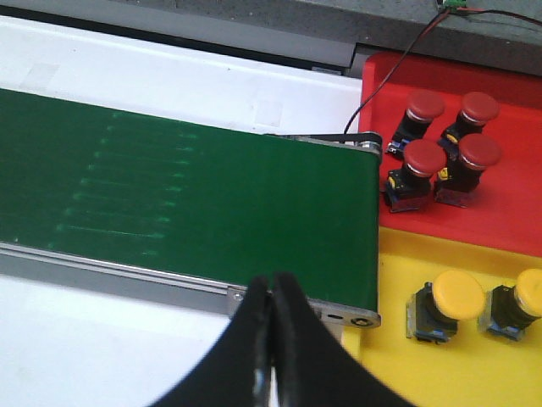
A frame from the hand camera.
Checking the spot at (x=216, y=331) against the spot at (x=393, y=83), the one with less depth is the spot at (x=216, y=331).
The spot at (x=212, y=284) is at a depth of 12.0 inches.
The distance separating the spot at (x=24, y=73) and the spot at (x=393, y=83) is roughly 17.8 inches.
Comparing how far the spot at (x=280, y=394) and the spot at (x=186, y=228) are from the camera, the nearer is the spot at (x=280, y=394).
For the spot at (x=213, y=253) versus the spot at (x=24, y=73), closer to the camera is the spot at (x=213, y=253).
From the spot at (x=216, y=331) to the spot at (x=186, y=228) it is 3.8 inches.
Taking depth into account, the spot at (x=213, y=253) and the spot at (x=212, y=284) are 0.9 inches apart.
